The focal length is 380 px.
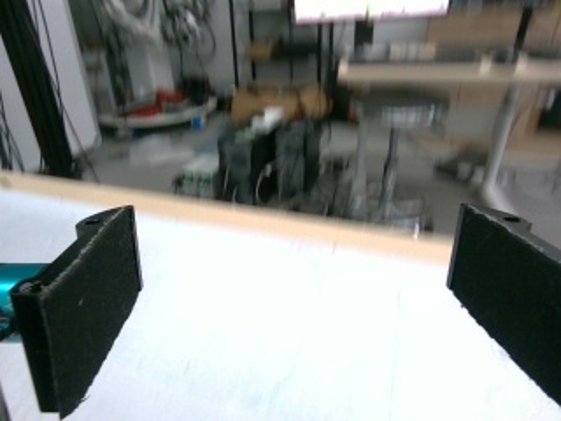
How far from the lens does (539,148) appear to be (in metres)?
2.309

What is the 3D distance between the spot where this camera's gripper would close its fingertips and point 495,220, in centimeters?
5.3

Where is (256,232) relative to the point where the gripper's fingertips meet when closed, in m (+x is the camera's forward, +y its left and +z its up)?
(0.335, 0.030, -0.019)

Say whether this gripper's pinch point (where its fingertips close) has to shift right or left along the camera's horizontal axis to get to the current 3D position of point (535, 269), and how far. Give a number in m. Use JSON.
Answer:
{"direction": "right", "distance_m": 0.048}

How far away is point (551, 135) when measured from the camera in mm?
2279

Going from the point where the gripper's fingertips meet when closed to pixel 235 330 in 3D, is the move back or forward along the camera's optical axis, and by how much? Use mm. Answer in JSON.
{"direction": "forward", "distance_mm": 204}

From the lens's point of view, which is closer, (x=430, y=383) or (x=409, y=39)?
(x=430, y=383)

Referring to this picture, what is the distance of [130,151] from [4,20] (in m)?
1.442

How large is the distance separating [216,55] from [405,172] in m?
2.027

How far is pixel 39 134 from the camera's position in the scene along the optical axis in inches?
52.39

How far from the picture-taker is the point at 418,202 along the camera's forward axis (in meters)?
1.834

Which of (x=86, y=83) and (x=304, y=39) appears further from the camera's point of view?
(x=304, y=39)

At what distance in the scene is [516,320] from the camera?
81 millimetres

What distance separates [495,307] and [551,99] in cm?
264.4

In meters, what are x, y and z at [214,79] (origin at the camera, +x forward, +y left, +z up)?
(3.401, 0.598, 1.178)

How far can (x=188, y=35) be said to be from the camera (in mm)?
2844

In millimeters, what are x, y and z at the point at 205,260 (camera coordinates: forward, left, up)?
(402, 80, -53)

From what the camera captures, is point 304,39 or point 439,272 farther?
point 304,39

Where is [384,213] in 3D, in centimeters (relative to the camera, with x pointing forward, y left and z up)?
(170.5, -45.3, -1.2)

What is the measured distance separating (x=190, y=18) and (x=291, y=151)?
5.625 feet

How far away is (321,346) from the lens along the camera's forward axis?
0.302m

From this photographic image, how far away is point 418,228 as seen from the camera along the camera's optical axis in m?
1.618

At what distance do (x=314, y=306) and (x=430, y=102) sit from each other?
1.090 meters

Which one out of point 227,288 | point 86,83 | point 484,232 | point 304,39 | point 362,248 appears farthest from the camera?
point 304,39

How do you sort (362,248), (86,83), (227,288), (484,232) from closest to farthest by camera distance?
(484,232) → (227,288) → (362,248) → (86,83)

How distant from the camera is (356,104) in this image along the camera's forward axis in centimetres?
127.3

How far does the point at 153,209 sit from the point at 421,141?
218.8cm
